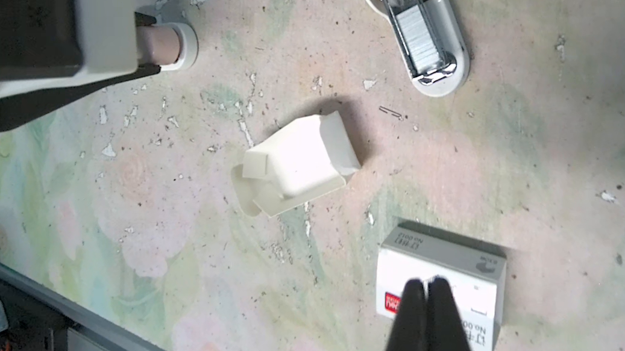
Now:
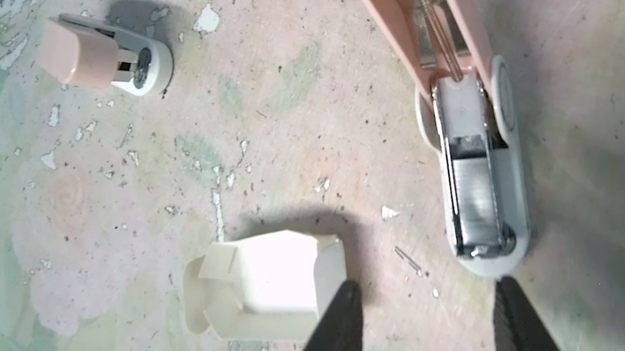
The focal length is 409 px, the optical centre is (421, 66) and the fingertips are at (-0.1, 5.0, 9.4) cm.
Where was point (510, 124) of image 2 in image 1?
out of view
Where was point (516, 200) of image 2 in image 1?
[448, 31]
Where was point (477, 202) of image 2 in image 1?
[420, 39]
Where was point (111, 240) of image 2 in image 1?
[173, 191]
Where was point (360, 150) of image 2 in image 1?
[337, 46]
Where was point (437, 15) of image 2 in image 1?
out of view
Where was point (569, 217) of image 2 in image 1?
[492, 34]
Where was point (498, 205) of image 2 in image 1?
[437, 39]
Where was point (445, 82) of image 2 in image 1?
out of view
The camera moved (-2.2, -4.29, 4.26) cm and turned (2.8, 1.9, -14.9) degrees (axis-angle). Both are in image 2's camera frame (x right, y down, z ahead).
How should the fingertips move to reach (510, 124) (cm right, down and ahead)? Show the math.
Match in image 1: out of view, so can't triangulate
Depth by eye ≈ 13.2 cm
Right of the camera ≈ 2.9 cm
Down from the camera ≈ 1.7 cm
Offset = (right, down, depth) - fingertips = (2.9, 1.7, 13.2) - (-0.1, 5.0, 9.4) = (3.0, -3.3, 3.8) cm
Between the fingers? no
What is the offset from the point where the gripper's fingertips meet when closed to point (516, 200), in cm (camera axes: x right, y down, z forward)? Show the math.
Match in image 1: (448, 31)
Lens distortion: small, but non-square pixels can throw off triangulation
Depth by eye ≈ 13.2 cm
Right of the camera ≈ 3.0 cm
Down from the camera ≈ 4.0 cm
Offset = (right, down, depth) - fingertips = (3.0, 4.0, 13.2) - (-0.1, 5.0, 9.4) = (3.1, -1.0, 3.8) cm
Between the fingers? no
